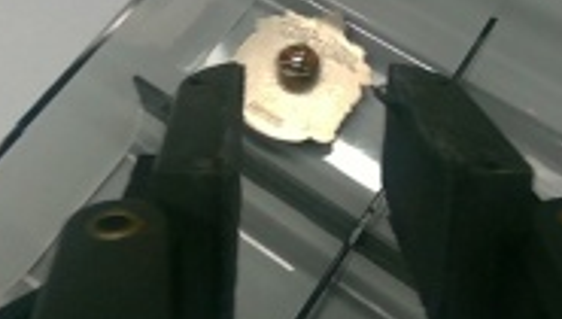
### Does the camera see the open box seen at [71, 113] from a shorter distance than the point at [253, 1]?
yes

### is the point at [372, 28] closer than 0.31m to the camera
yes

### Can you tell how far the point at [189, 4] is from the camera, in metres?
0.149m

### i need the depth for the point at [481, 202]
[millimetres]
73mm

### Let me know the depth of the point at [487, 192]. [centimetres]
7.3cm

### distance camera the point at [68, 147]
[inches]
5.4in

